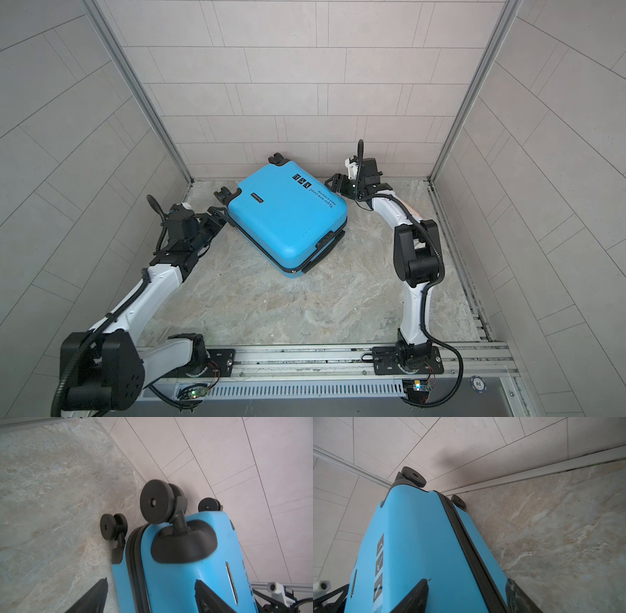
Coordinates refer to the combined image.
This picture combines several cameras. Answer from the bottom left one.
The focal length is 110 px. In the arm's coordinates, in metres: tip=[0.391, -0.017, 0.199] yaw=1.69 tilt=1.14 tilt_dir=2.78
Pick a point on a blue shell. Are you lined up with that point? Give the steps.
Blue shell: pixel (178, 570)
Going straight down, the gripper lands at: (81, 583)
Error right in the picture ~ 0.050 m
Error up in the picture ~ 0.013 m
Picture right, in the arm's axes = (cos(yaw), sin(yaw)) = (cos(1.69), sin(1.69)) = (-0.119, 0.993)
Picture up, in the arm's axes = (-sin(yaw), cos(yaw)) = (-0.993, -0.119)
Move = error right * picture right + error up * picture up = 0.050 * (-0.119, 0.993) + 0.013 * (-0.993, -0.119) = (-0.019, 0.048) m
New position = tip + move = (0.391, -0.017) + (-0.019, 0.048) = (0.372, 0.031) m
Length of the move = sqrt((-0.019)**2 + 0.048**2) = 0.052 m
Lined up (within 0.02 m)? 0.052 >= 0.02, so no
